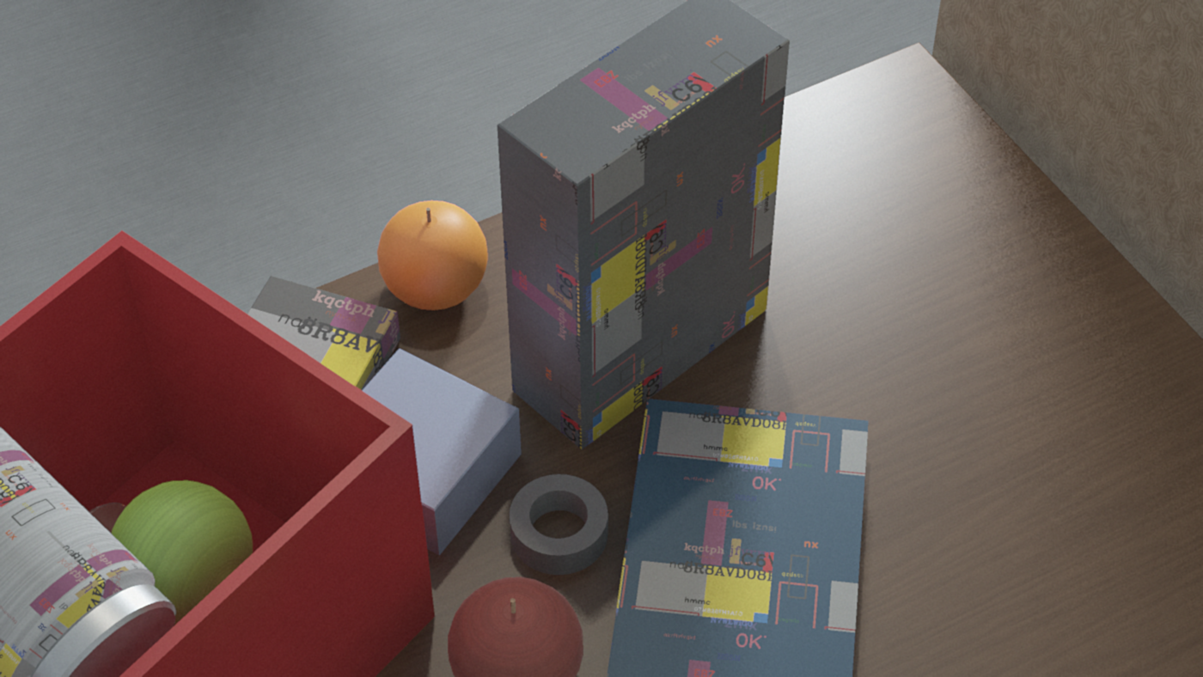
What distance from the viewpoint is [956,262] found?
4.332ft

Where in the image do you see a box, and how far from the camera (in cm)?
(641,212), 112.2 cm

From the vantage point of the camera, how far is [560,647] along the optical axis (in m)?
1.09

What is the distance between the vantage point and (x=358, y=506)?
102.7 cm

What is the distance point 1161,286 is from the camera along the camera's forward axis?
4.399 ft

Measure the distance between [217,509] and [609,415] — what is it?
0.27m

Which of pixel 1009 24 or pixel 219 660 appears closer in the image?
pixel 219 660

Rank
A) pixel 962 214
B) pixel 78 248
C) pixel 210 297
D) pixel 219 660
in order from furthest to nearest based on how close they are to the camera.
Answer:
pixel 78 248 > pixel 962 214 > pixel 210 297 > pixel 219 660

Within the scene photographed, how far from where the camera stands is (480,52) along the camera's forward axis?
8.346 feet

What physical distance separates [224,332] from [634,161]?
22.3 centimetres

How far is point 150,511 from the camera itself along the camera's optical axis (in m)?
1.03

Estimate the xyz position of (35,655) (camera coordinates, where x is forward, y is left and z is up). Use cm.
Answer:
(93.3, 24.4, -13.6)

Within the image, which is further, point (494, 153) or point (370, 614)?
point (494, 153)

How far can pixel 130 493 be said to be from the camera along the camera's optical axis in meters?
1.21

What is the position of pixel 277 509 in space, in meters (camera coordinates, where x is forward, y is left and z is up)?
(1.191, 0.178, -0.094)

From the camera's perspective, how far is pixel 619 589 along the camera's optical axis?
1.14 m

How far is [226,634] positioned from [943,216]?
1.855 feet

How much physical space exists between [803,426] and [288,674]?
328 millimetres
